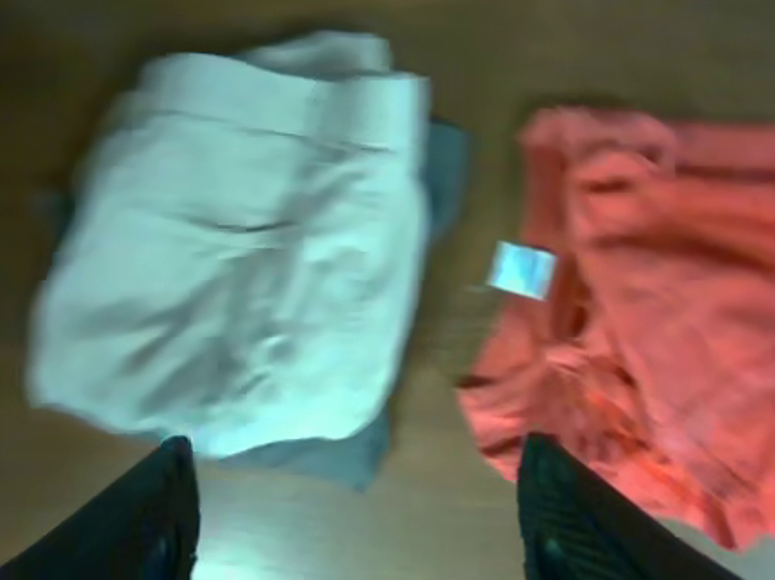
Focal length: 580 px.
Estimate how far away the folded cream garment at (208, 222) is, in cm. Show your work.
Real span ≈ 23.9 cm
Endpoints: (77, 185), (420, 284)
Apparent span = √((420 - 77)² + (284 - 185)²) = 357 px
Distance from the camera = focal length · real span / apparent span = 580 · 23.9 / 357 = 38.8 cm
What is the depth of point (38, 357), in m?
0.41
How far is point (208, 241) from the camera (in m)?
0.40
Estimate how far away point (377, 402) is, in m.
0.39
